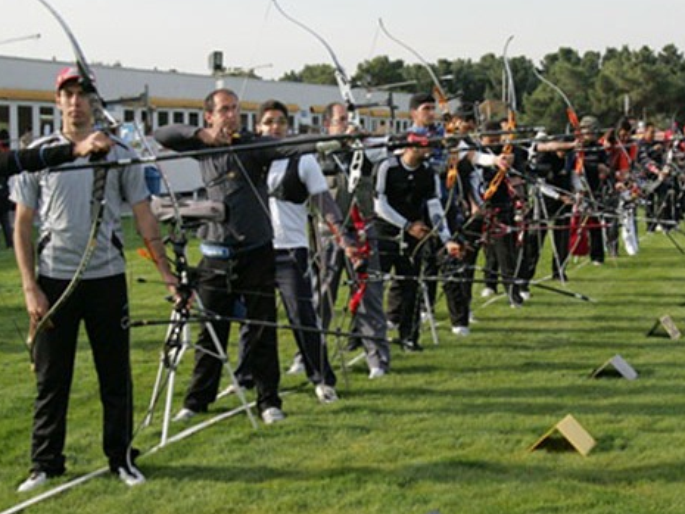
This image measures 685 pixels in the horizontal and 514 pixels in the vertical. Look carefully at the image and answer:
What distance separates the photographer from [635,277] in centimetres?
1423

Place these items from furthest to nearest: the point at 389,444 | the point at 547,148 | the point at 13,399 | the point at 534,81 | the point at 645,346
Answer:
the point at 534,81
the point at 547,148
the point at 645,346
the point at 13,399
the point at 389,444

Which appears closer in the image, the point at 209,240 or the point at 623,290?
the point at 209,240

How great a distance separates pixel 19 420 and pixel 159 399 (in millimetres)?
893

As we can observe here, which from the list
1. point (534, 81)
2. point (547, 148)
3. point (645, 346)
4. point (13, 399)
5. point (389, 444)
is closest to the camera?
point (389, 444)

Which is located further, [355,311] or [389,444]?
[355,311]

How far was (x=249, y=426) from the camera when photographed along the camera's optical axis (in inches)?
260

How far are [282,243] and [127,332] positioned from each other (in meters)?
1.79

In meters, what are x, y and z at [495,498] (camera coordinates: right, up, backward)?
(0.65, -1.03, -5.28)

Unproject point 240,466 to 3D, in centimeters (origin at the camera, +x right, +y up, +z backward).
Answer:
(-48, -99, -581)

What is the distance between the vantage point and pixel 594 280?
13966 millimetres

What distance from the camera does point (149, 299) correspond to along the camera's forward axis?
12728mm

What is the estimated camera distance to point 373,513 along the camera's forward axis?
5085 mm

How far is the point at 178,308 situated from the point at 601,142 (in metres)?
10.4

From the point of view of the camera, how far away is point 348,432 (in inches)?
256

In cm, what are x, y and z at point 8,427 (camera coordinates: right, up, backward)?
(-185, -95, -672)

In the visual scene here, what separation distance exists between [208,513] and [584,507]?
1563 mm

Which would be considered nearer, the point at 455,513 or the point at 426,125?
the point at 455,513

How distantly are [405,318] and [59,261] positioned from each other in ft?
12.5

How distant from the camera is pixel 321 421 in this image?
673cm

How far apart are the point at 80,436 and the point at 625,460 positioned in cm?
278

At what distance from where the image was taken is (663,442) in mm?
6224

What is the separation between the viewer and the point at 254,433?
6433 mm
